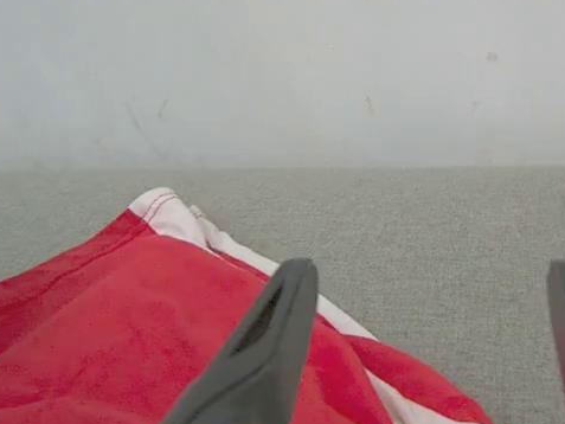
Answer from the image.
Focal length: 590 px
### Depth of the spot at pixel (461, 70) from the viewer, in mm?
531 mm

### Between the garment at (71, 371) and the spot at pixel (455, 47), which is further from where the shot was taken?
the spot at pixel (455, 47)

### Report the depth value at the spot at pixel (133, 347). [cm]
30.1 cm

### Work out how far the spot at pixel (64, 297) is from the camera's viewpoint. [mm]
366 mm

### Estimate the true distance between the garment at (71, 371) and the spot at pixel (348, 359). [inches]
5.2 in

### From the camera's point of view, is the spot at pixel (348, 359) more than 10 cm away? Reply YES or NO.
YES

